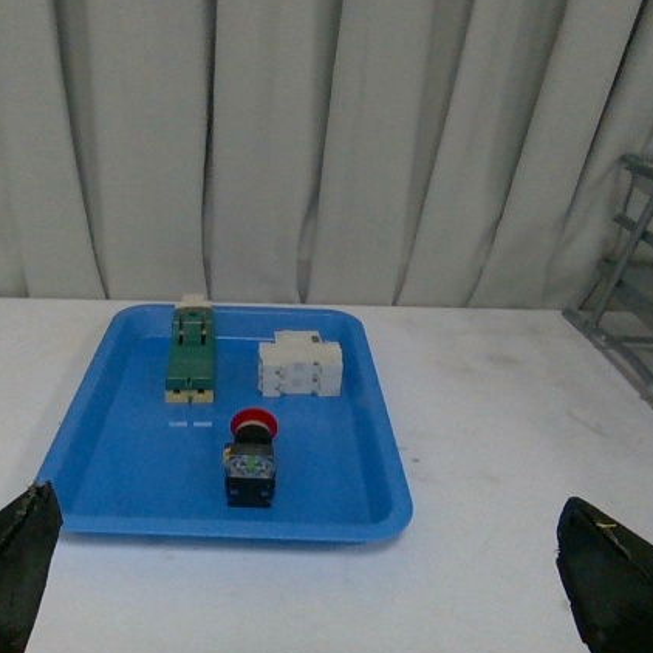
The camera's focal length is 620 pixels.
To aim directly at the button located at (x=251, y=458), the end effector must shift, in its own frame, down.
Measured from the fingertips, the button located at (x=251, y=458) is 359 mm away.
